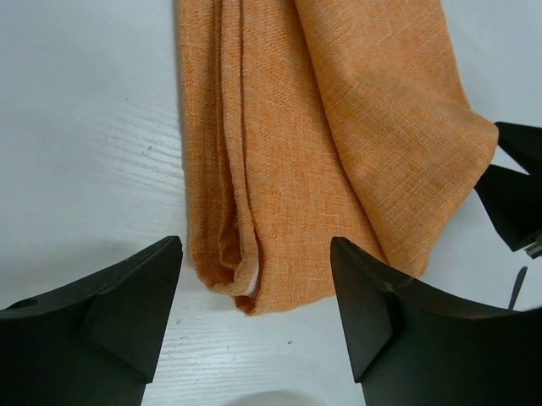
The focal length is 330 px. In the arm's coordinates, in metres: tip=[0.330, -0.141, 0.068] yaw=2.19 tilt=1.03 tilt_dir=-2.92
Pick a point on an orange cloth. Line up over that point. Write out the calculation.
Orange cloth: pixel (332, 126)
Where the gripper would land: (216, 237)
Offset right in the image ≈ 0.084 m
Offset up in the image ≈ 0.074 m
Image right, in the arm's axes = (cos(yaw), sin(yaw)) = (cos(2.19), sin(2.19)) = (-0.580, 0.814)
Image up, in the arm's axes = (-sin(yaw), cos(yaw)) = (-0.814, -0.580)
Move = offset right * image right + offset up * image up = 0.084 * (-0.580, 0.814) + 0.074 * (-0.814, -0.580) = (-0.109, 0.025) m
Goal = tip + move = (0.330, -0.141) + (-0.109, 0.025) = (0.221, -0.116) m
Length of the move = sqrt((-0.109)^2 + 0.025^2) = 0.112 m
Lined up before moving (within 0.02 m)? 0.112 >= 0.02, so no
